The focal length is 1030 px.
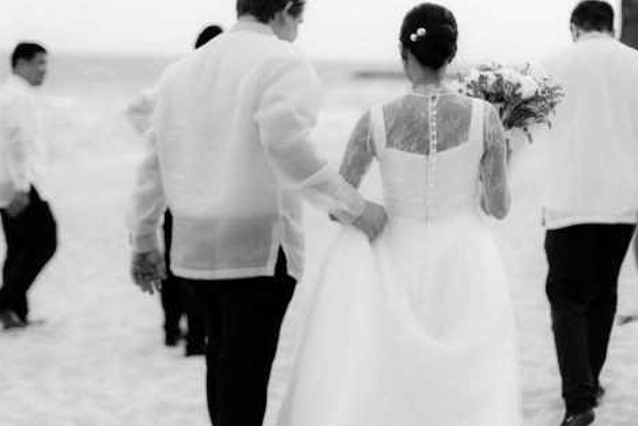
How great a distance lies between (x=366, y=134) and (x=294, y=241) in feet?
1.75

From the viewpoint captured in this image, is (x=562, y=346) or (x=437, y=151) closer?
(x=437, y=151)

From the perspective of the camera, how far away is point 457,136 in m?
4.10

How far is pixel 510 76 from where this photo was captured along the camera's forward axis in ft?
15.1

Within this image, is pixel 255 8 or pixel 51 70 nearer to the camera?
pixel 255 8

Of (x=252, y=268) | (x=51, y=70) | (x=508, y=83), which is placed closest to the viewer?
(x=252, y=268)

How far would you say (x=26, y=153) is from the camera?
760cm

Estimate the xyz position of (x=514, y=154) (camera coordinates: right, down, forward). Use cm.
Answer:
(92, -28, 484)

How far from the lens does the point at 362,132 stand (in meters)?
4.15

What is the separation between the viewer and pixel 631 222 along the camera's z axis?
5.31 m

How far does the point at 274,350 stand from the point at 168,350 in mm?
3422

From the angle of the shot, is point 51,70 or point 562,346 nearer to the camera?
point 562,346

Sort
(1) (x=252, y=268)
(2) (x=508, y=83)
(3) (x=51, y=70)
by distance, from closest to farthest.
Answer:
(1) (x=252, y=268), (2) (x=508, y=83), (3) (x=51, y=70)

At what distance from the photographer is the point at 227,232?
3.89 m

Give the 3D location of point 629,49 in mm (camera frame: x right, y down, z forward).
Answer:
(1601, -843, 5303)

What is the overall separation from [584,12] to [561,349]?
1.74 meters

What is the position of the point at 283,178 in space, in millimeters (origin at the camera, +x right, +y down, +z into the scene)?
(-128, -123, 3759)

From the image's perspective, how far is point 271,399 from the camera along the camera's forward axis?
240 inches

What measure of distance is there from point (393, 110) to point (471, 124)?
1.03ft

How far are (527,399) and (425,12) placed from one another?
276cm

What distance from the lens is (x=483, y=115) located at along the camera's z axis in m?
4.13

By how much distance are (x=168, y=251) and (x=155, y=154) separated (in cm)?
272

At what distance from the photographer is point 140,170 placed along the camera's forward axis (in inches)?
162
